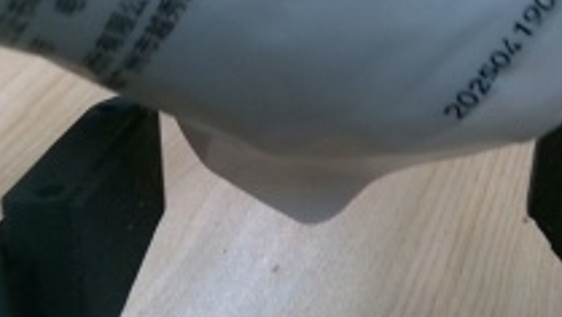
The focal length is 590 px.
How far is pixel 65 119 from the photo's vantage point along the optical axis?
0.725ft

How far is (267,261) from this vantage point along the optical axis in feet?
0.550

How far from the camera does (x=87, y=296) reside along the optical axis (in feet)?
0.234

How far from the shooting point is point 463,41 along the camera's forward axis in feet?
0.206

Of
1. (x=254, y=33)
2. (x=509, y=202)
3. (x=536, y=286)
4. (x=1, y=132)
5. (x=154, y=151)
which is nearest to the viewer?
(x=254, y=33)

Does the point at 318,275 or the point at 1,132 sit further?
the point at 1,132

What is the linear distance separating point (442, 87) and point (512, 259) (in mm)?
113

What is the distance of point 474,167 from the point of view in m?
0.189

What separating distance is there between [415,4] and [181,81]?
27 millimetres

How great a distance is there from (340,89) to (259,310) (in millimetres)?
104

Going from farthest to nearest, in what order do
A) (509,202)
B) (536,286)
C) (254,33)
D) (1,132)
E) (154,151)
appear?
(1,132)
(509,202)
(536,286)
(154,151)
(254,33)

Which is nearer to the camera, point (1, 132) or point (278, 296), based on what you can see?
point (278, 296)

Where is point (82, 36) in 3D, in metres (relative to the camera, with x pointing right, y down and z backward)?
(-0.021, -0.013, -0.060)

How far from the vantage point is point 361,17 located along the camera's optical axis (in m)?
0.060

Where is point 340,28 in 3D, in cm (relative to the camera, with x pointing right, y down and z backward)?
(0.6, -1.4, -6.0)

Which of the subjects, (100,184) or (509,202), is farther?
(509,202)

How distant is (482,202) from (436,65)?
124 mm

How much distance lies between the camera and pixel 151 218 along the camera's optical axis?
0.313ft

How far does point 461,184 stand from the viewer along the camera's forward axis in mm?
185

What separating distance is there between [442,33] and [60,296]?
0.053 meters

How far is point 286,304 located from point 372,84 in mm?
104

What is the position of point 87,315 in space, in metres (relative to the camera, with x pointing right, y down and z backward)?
(-0.023, 0.018, -0.071)

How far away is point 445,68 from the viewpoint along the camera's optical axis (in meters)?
0.065
